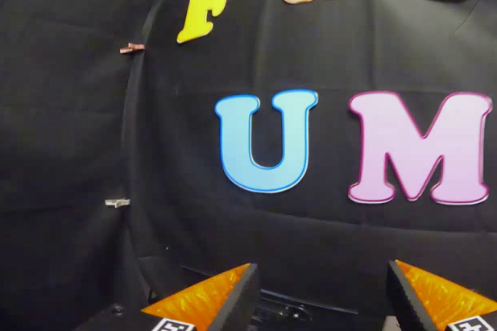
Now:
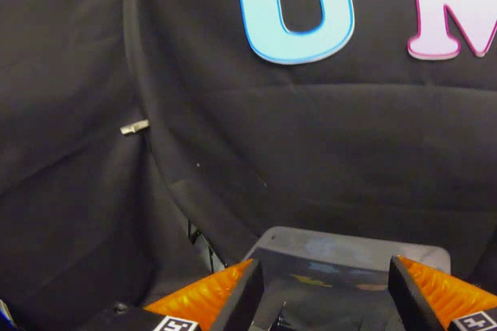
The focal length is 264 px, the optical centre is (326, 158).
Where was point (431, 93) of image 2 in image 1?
[364, 229]
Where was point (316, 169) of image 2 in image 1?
[262, 278]
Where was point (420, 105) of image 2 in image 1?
[354, 239]
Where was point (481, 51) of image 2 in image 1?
[413, 196]
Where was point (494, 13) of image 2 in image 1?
[431, 158]
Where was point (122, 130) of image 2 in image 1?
[106, 201]
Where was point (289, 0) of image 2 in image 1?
[258, 132]
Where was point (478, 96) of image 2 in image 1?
[407, 234]
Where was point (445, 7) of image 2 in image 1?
[386, 155]
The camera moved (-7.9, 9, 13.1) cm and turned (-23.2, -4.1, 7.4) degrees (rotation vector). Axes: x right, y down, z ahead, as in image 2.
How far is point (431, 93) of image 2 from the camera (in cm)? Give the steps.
In image 1: (364, 229)
Lens distortion: too large to triangulate
Estimated depth ~ 53.9 cm
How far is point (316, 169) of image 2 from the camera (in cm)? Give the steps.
In image 1: (262, 278)
Lens distortion: too large to triangulate
Estimated depth ~ 73.4 cm
